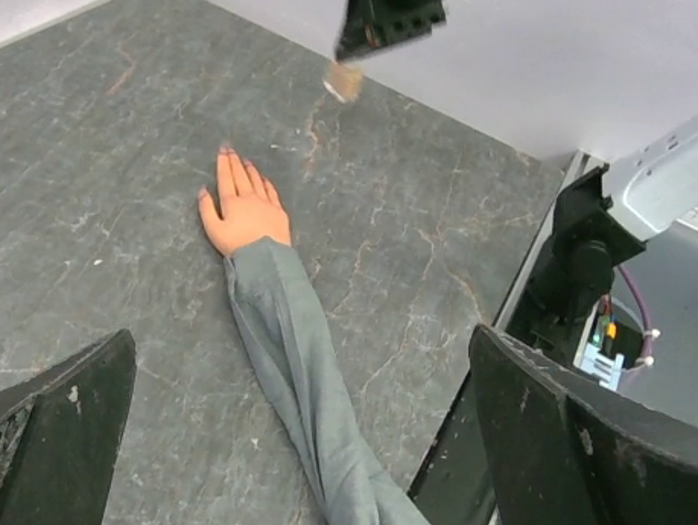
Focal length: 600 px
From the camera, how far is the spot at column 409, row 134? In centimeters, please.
The spot at column 409, row 134 has a depth from the camera of 80.6 centimeters.
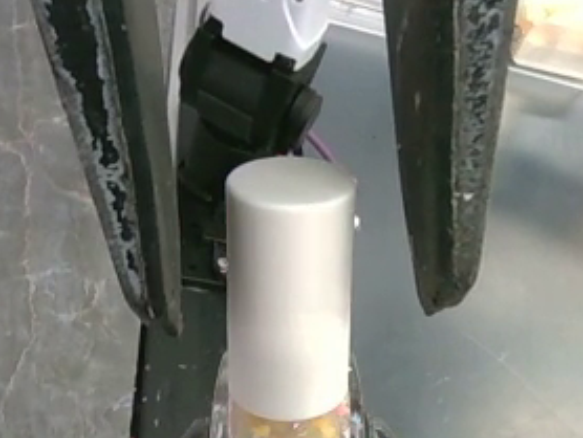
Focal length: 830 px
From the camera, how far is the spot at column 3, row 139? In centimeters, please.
The spot at column 3, row 139 has a depth from the camera of 60.0 centimeters.
